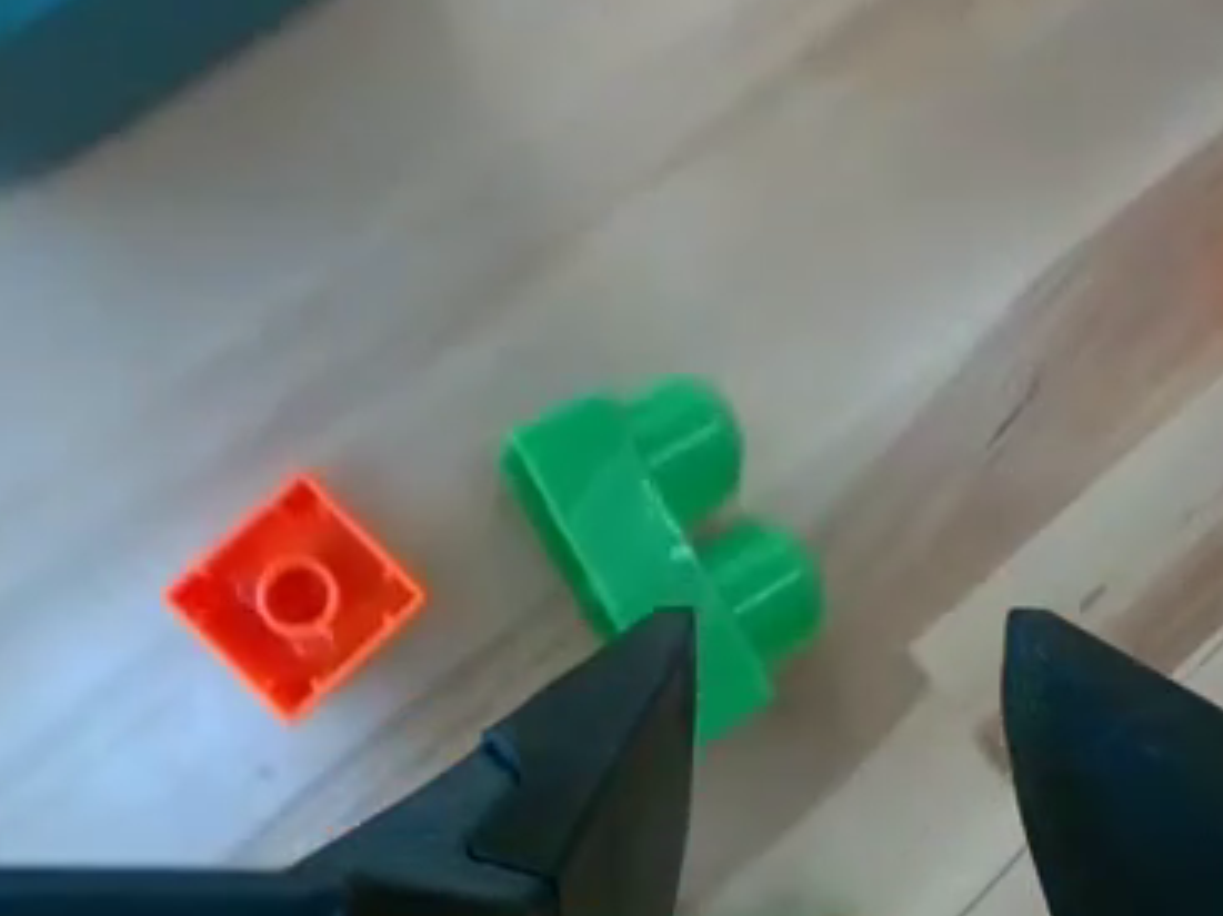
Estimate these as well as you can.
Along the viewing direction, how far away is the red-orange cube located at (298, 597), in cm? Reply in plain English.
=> It's roughly 18.8 centimeters from the lens.
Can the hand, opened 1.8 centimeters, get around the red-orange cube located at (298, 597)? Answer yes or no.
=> No
